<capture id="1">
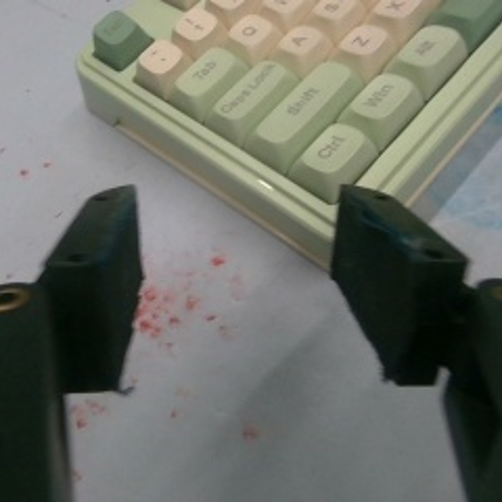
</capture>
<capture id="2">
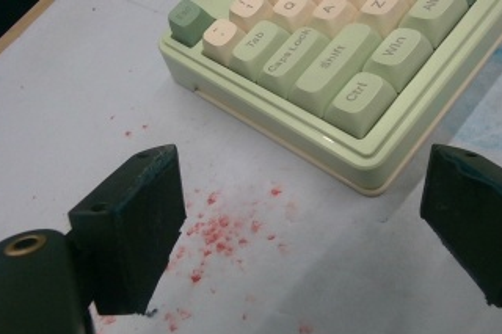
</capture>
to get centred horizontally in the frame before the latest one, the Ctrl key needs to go right.
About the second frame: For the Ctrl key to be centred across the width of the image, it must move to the left.
